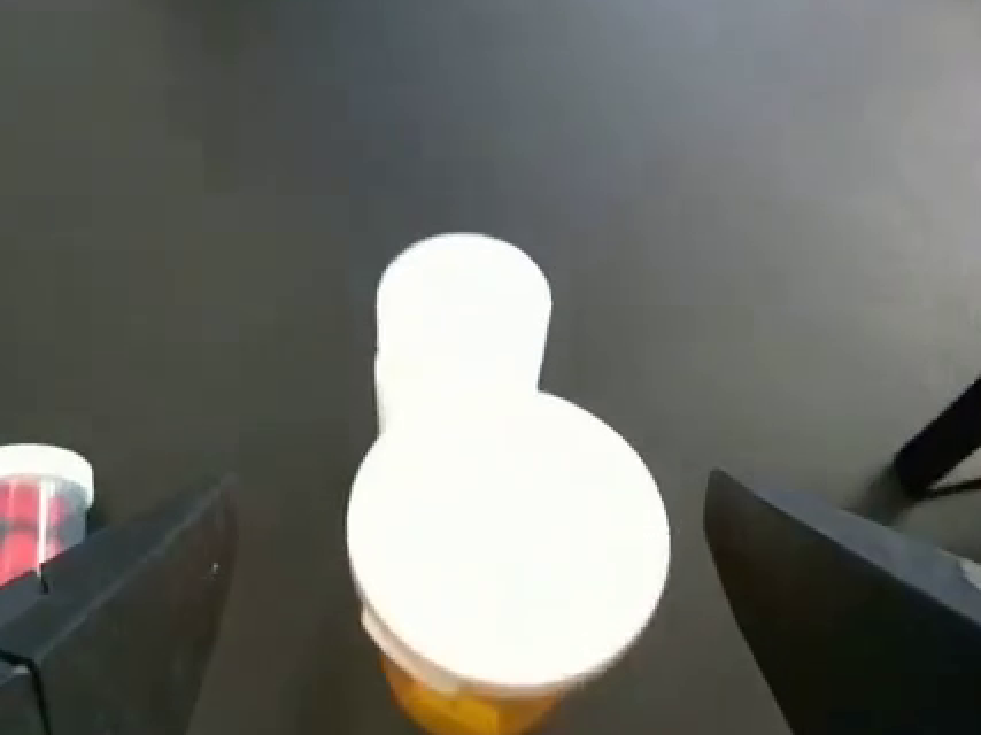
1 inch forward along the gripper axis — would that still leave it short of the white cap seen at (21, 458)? Yes.
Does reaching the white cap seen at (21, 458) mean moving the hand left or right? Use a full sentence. To reach the white cap seen at (21, 458), the hand has to go left.
